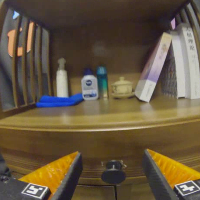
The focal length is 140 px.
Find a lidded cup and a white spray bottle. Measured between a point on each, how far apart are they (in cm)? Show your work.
Lidded cup: pixel (122, 87), depth ≈ 46.5 cm
White spray bottle: pixel (62, 79), depth ≈ 51.7 cm
Offset in the image plane ≈ 23.1 cm
Depth offset = 51.7 - 46.5 = 5.2 cm
Distance = √(offset in the image plane² + depth offset²) = √(23.1² + 5.2²) = 23.7 cm
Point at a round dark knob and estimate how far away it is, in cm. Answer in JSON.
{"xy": [113, 174], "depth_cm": 17.1}
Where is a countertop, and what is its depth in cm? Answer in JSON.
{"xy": [116, 115], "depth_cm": 27.2}
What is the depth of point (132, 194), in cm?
21.3
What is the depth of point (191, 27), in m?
0.331
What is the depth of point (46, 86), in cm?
52.8
